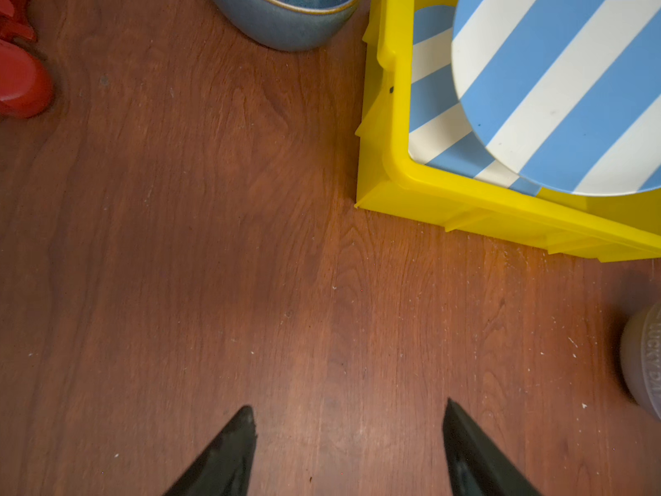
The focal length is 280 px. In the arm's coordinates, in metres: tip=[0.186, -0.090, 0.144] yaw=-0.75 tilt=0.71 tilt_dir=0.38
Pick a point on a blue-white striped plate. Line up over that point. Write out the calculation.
Blue-white striped plate: at (607, 94)
Going straight down, the gripper lands at: (287, 355)
Error right in the image ~ 0.195 m
Error up in the image ~ 0.171 m
Image right, in the arm's axes = (cos(yaw), sin(yaw)) = (cos(-0.75), sin(-0.75)) = (0.732, -0.682)
Image up, in the arm's axes = (-sin(yaw), cos(yaw)) = (0.682, 0.732)
Move = error right * image right + error up * image up = 0.195 * (0.732, -0.682) + 0.171 * (0.682, 0.732) = (0.259, -0.008) m
Goal = tip + move = (0.186, -0.090) + (0.259, -0.008) = (0.445, -0.098) m
Length of the move = sqrt(0.259**2 + (-0.008)**2) = 0.259 m
Lined up to begin with (within 0.02 m)? 0.259 >= 0.02, so no
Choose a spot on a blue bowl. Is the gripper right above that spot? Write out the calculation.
Blue bowl: at (293, 25)
Going straight down, the gripper lands at: (287, 355)
Error right in the image ~ -0.011 m (as if seen from straight overhead; perspective puts the point's pixel right of the landing spot)
Error up in the image ~ 0.226 m
Image right, in the arm's axes = (cos(yaw), sin(yaw)) = (cos(-0.75), sin(-0.75)) = (0.732, -0.682)
Image up, in the arm's axes = (-sin(yaw), cos(yaw)) = (0.682, 0.732)
Move = error right * image right + error up * image up = -0.011 * (0.732, -0.682) + 0.226 * (0.682, 0.732) = (0.146, 0.173) m
Goal = tip + move = (0.186, -0.090) + (0.146, 0.173) = (0.332, 0.083) m
Length of the move = sqrt(0.146**2 + 0.173**2) = 0.226 m
Lined up (within 0.02 m)? 0.226 >= 0.02, so no
